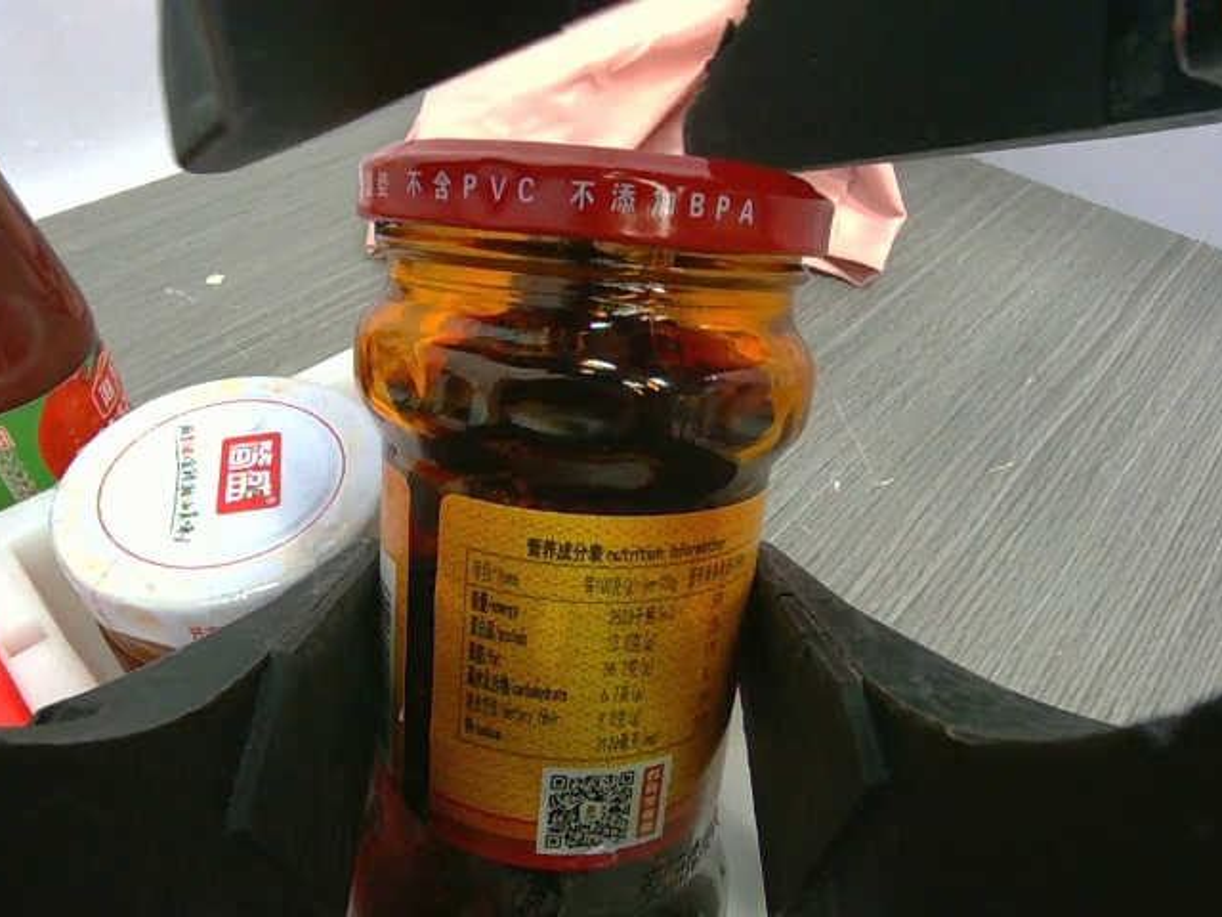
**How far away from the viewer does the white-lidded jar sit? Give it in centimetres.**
15.0

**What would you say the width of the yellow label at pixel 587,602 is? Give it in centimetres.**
4.1

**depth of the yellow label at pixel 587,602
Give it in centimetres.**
9.9

